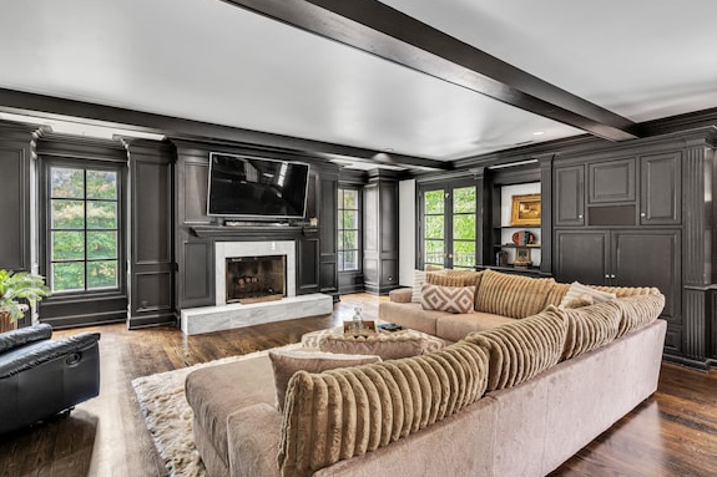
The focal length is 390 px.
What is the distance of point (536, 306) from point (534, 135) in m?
2.27

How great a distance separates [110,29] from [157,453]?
8.46ft

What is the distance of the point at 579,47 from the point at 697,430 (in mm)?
2725

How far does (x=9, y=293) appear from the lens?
3.80 meters

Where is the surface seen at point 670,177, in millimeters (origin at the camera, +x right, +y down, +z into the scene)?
(3362, -662, 4185)

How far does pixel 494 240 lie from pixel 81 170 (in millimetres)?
6333

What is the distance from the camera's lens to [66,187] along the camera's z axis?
17.0 feet

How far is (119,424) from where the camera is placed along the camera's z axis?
8.91ft

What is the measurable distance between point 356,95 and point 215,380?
256 centimetres

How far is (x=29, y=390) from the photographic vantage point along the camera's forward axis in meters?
2.48

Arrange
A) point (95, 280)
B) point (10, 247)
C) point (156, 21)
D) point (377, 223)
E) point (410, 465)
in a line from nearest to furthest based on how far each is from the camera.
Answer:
point (410, 465) < point (156, 21) < point (10, 247) < point (95, 280) < point (377, 223)

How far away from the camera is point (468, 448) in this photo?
5.14 feet

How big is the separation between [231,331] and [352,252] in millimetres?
3542

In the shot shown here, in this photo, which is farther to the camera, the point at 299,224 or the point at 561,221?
the point at 299,224

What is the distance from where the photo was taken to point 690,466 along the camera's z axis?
2.30m

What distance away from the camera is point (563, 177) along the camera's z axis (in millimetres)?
5162

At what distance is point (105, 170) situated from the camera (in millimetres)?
5399

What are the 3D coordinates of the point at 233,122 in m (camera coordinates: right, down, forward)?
(-1.45, -1.35, 4.43)

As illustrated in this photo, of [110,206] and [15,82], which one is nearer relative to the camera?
[15,82]

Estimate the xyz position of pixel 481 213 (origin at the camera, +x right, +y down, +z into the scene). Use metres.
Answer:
(2.06, -0.42, 6.44)

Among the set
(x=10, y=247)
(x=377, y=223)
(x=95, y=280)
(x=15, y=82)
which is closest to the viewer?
(x=15, y=82)

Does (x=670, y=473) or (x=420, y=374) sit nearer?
(x=420, y=374)

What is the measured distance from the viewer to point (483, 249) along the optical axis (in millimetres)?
6417
